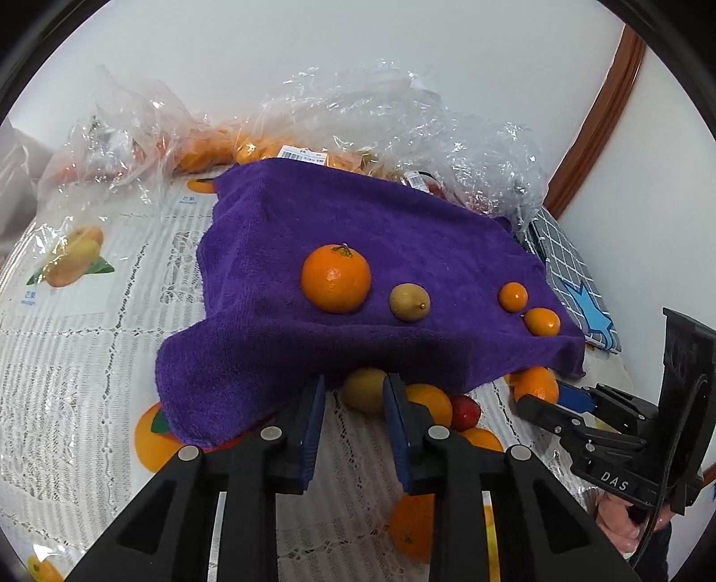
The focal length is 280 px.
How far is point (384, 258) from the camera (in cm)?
23.5
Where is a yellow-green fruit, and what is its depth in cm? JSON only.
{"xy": [364, 394], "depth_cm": 13.0}
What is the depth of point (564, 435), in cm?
12.6
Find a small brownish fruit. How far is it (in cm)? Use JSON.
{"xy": [410, 302], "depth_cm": 17.6}
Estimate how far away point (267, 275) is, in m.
0.14
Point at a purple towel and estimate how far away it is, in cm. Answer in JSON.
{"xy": [358, 224], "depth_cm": 25.9}
